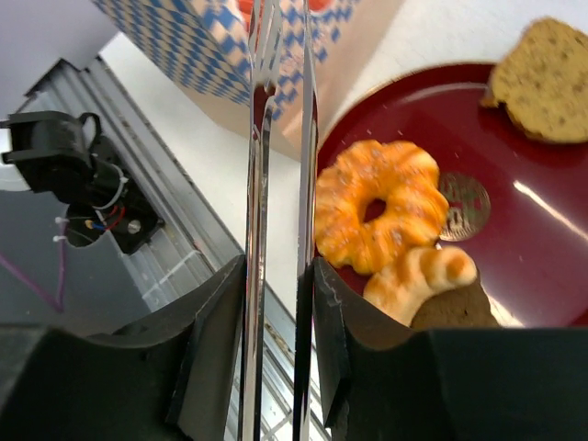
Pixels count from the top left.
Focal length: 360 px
In the photo, the dark chunk @ [459, 308] is found to the right of the gripper.
The horizontal offset in the image from the tool tip to the roll @ [418, 276] is 10.7 cm to the right.
The roll @ [418, 276] has a depth from the camera of 29.2 cm.
Counting only the direction the gripper points, the dark chunk @ [459, 308] is ahead of the jaw tips by 5.1 cm.
